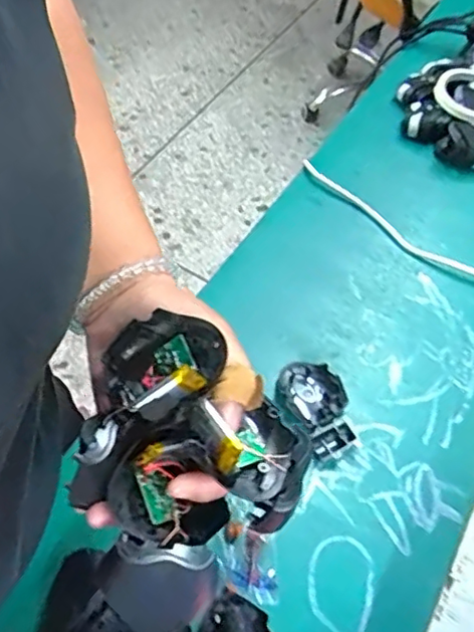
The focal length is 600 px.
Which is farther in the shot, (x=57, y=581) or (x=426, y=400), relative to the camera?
(x=426, y=400)

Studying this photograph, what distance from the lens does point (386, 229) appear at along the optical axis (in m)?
0.662

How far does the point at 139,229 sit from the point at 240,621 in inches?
10.87

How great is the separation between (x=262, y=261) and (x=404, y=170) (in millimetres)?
229

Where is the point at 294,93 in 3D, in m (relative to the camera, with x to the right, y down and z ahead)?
(0.189, -0.728, 1.965)

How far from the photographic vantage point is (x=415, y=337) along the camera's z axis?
589 mm

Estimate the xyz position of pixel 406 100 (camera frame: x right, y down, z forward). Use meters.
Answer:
(0.217, -0.277, 0.779)

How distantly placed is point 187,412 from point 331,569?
26.1 cm

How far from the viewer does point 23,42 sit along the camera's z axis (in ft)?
0.627

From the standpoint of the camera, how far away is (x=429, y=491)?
0.507m

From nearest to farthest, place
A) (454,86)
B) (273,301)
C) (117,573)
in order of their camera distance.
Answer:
1. (117,573)
2. (273,301)
3. (454,86)

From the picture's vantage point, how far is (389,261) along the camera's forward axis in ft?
2.103

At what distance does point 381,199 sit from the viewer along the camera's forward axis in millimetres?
688

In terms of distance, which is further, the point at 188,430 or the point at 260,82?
the point at 260,82

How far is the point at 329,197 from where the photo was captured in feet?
2.248

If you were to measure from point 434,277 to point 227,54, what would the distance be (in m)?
1.695

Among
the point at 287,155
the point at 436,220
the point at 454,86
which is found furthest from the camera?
the point at 287,155

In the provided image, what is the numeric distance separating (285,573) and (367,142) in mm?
528

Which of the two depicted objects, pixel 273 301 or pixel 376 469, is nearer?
pixel 376 469

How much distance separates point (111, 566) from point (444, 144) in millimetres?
641

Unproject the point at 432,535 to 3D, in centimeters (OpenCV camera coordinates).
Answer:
(15.3, 17.2, 48.9)

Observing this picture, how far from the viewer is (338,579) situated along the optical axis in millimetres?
462

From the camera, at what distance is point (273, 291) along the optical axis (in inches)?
23.93
